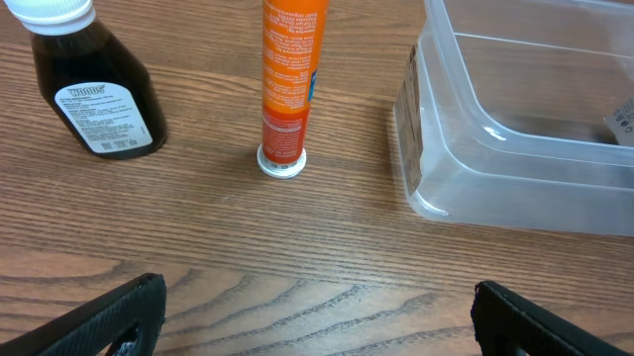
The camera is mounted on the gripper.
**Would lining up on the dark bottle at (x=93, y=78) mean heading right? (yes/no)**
no

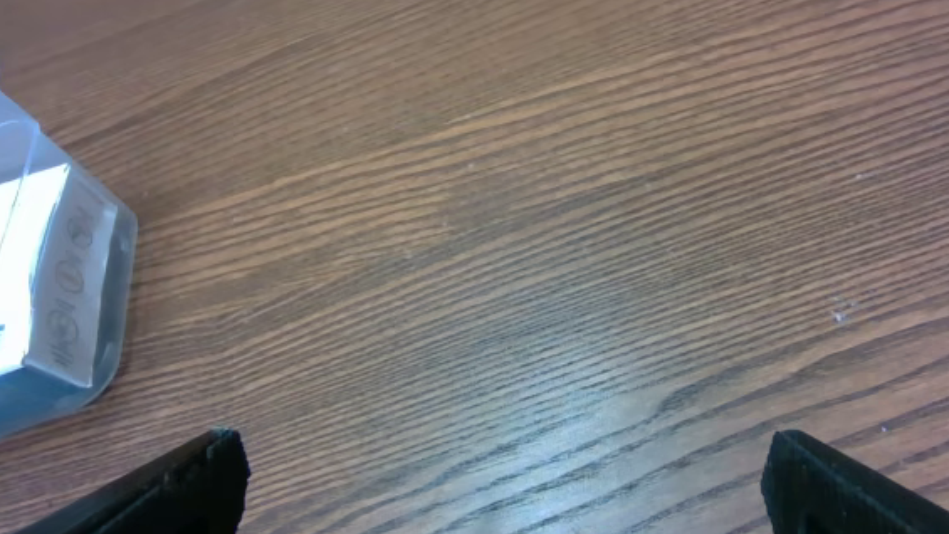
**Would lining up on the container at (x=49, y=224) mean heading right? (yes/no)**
no

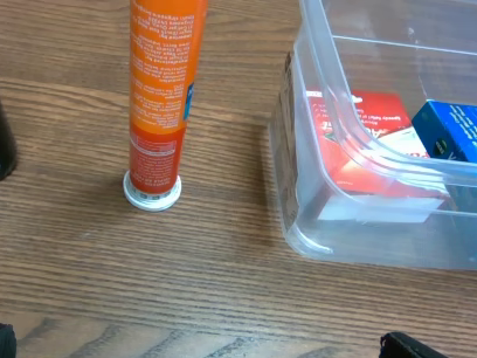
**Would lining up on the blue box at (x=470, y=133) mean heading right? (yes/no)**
yes

